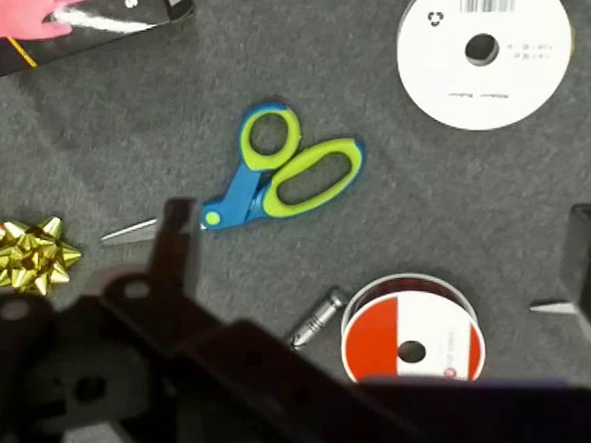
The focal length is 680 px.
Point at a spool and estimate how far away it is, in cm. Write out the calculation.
Pixel: (409, 318)
Edges: (342, 328), (478, 326)
Size in pixels = sqrt((478 - 342)^2 + (328 - 326)^2) = 136 px
True size: about 9.3 cm
Distance from the camera = focal length * true size / size in pixels = 680 * 9.3 / 136 = 46.5 cm
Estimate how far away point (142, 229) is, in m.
0.517
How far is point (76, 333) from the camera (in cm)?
11.1
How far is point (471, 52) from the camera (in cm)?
42.6
